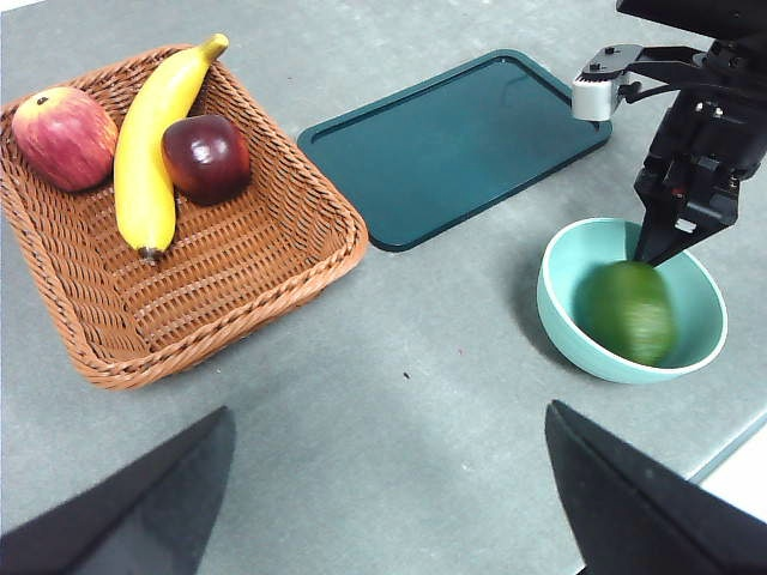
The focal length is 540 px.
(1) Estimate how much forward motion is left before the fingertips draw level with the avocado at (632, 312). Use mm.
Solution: 219 mm
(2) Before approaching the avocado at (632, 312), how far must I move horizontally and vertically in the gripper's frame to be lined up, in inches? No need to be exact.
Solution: Right 6 in / down 3 in
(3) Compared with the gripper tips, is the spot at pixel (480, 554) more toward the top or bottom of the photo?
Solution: Bottom
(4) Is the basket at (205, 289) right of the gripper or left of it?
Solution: Left
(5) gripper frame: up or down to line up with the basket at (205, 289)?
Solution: Down
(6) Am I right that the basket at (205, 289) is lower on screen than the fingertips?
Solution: No
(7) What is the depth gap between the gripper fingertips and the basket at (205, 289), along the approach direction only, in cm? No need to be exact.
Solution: 27 cm
